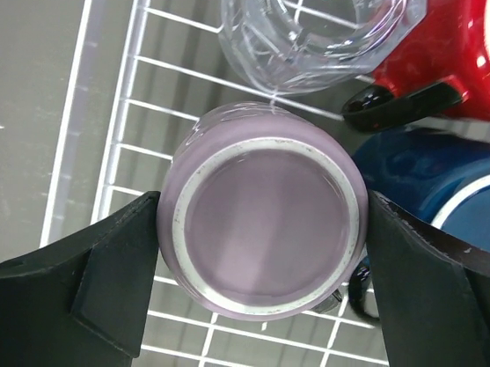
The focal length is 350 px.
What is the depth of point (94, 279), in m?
0.088
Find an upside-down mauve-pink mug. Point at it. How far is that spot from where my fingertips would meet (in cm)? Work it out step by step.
Where the fingertips would meet: at (263, 200), depth: about 14.9 cm
Upside-down mauve-pink mug: at (266, 217), depth: about 12.9 cm
Forward = object depth - fingertip depth = 12.9 - 14.9 = -2.0 cm
Right of the fingertips: about 0.1 cm
Down from the fingertips: about 0.4 cm
Straight-line distance = sqrt(forward^2 + right^2 + down^2) = sqrt((-2.0)^2 + 0.1^2 + 0.4^2) = 2.0 cm
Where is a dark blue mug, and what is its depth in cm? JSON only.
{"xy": [450, 179], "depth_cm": 13.5}
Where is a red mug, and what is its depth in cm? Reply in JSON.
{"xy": [477, 41], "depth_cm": 12.3}
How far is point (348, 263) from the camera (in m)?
0.134
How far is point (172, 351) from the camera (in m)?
0.280
